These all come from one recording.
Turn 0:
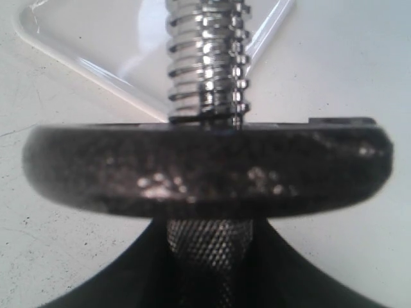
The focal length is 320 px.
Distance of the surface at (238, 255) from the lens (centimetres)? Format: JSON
{"result_cm": 8}
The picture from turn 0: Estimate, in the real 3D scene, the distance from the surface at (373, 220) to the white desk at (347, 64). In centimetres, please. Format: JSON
{"result_cm": 17}
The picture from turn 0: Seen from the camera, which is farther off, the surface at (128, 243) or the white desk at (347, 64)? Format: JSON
{"result": "white desk at (347, 64)"}
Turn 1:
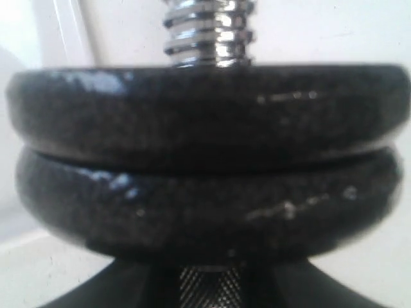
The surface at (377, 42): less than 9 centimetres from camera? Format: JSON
{"result": false}
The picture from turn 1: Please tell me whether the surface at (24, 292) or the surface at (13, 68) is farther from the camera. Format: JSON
{"result": "surface at (13, 68)"}
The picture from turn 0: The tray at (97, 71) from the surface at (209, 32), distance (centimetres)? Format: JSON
{"result_cm": 20}
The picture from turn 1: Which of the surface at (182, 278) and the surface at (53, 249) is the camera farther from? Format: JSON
{"result": "surface at (53, 249)"}
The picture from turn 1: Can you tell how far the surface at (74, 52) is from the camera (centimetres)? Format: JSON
{"result_cm": 22}
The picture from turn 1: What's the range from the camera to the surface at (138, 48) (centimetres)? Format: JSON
{"result_cm": 22}
